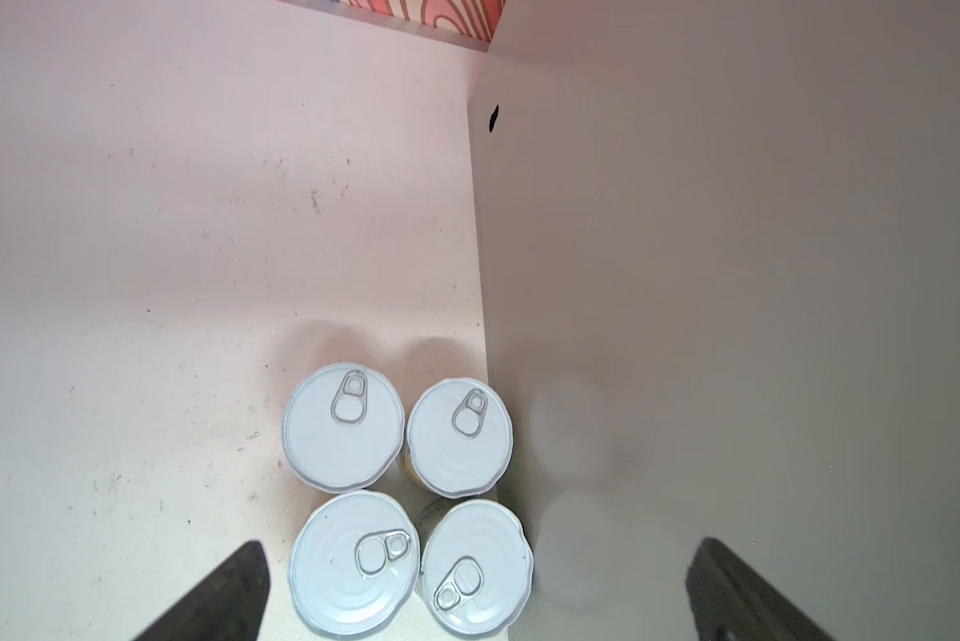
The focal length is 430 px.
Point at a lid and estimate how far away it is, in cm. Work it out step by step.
Pixel: (343, 418)
Opposite edges: (288, 402), (397, 454)
Apparent size = √((397 - 288)² + (454 - 402)²) = 121 px
Physical size ≈ 7.4 cm
Depth = focal length × physical size / apparent size = 430 × 7.4 / 121 = 26.3 cm
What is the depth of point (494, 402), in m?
0.303
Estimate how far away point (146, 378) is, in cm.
29.5
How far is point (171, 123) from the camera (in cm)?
35.2
